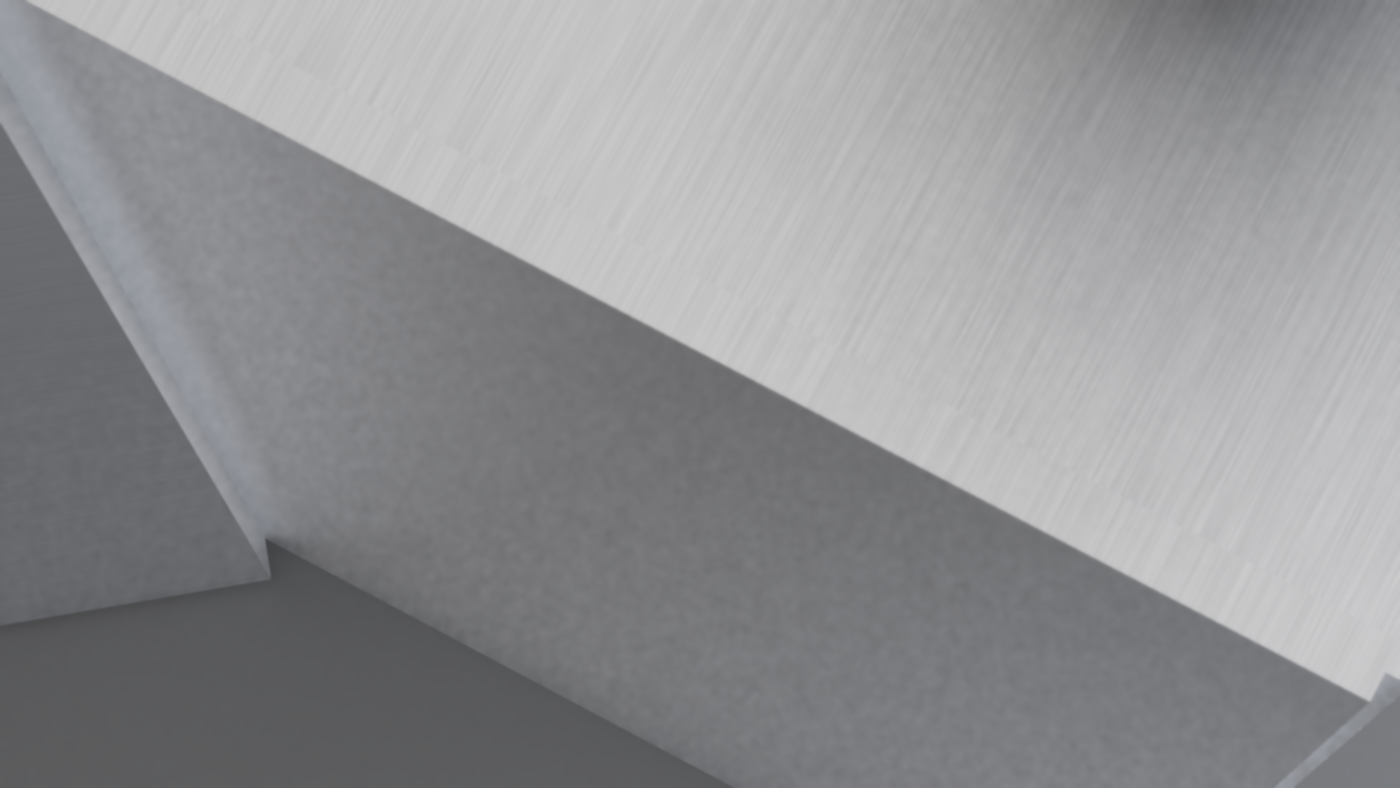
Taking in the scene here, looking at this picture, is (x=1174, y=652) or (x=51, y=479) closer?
(x=1174, y=652)

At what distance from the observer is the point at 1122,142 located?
0.550 m

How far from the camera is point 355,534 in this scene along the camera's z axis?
89.2cm

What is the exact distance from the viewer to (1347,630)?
538mm

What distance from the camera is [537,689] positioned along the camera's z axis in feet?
3.200

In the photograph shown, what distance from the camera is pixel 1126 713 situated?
2.068ft

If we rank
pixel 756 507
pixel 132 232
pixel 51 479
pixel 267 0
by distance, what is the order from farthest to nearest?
pixel 51 479 > pixel 132 232 > pixel 756 507 > pixel 267 0

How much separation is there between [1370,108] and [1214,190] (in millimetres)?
22

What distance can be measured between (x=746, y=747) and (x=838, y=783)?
0.092 ft

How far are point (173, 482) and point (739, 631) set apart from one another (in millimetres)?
153

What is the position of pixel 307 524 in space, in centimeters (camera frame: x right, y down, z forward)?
(-8.0, 2.7, 91.7)

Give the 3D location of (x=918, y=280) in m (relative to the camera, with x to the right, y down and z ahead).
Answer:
(0.027, -0.014, 0.547)

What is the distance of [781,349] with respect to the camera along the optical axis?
54.5cm

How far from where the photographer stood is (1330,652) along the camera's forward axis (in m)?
0.537

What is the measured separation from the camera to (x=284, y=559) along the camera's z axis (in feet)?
3.219

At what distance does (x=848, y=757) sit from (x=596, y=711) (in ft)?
0.491

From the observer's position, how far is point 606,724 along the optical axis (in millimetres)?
974

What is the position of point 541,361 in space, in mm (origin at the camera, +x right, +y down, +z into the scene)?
(-21, -4, 605)

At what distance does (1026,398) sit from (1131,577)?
2.5 centimetres

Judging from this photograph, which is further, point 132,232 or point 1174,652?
point 132,232

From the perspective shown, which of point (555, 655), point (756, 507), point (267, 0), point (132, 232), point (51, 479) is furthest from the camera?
point (555, 655)

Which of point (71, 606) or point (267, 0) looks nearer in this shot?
point (267, 0)

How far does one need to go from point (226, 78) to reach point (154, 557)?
0.387m
